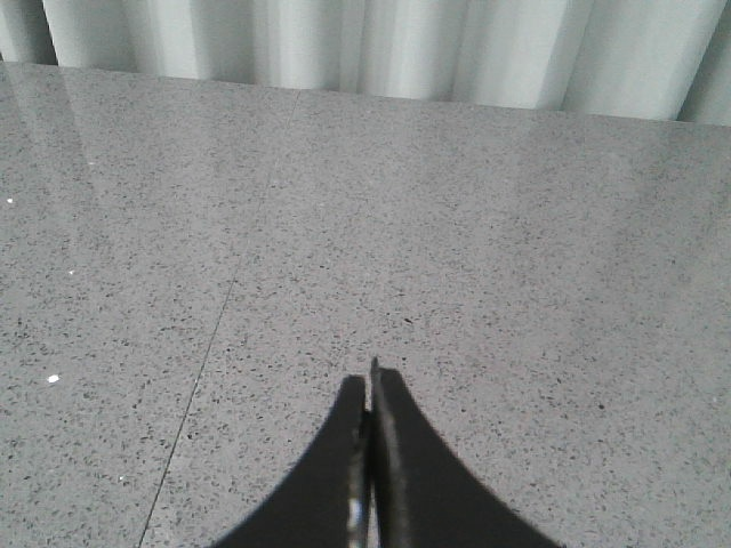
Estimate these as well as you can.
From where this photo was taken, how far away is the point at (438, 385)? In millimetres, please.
About 336 millimetres
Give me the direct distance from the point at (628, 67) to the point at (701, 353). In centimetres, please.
About 38.4 centimetres
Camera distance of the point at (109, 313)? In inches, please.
About 14.2 inches
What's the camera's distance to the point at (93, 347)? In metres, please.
About 0.339 metres
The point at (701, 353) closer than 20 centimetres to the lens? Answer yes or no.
No
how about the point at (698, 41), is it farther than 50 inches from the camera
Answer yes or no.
No
